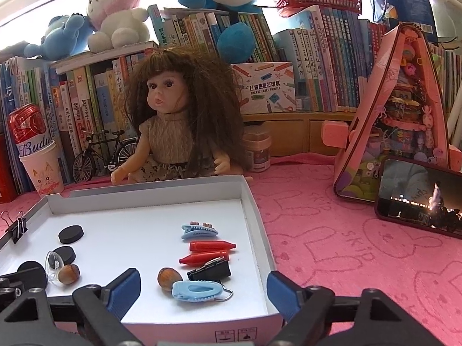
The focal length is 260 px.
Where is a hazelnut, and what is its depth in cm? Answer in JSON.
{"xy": [168, 278], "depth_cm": 21.0}
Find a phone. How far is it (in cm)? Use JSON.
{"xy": [430, 197], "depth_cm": 23.3}
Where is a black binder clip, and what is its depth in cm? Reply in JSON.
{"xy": [211, 270], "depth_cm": 21.5}
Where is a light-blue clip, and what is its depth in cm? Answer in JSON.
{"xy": [196, 290], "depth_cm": 20.0}
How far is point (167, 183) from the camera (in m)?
0.347
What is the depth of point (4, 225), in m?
0.357
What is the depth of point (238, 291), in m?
0.209
